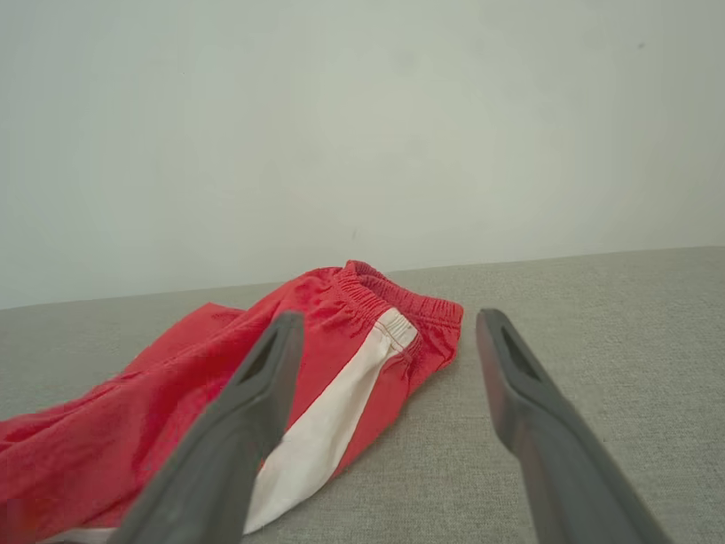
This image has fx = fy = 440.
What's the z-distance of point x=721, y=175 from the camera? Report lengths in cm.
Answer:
55.2 cm
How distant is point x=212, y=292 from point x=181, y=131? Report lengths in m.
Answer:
0.280 m
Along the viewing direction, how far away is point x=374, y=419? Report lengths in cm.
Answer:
24.4 cm
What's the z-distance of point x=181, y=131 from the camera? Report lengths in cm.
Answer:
66.9 cm
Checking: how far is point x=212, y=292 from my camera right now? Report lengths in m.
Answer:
0.523 m
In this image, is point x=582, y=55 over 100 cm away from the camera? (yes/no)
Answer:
no
